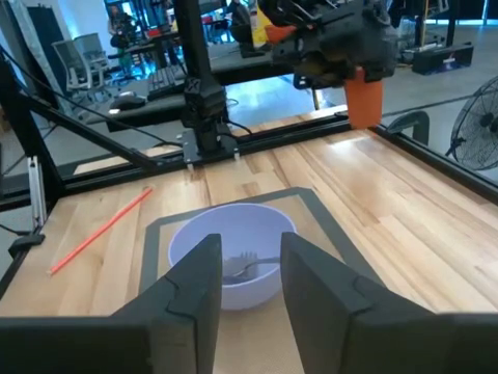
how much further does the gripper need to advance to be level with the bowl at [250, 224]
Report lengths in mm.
307
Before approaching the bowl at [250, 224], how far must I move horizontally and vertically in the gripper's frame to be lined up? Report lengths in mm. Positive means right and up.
(27, -145)
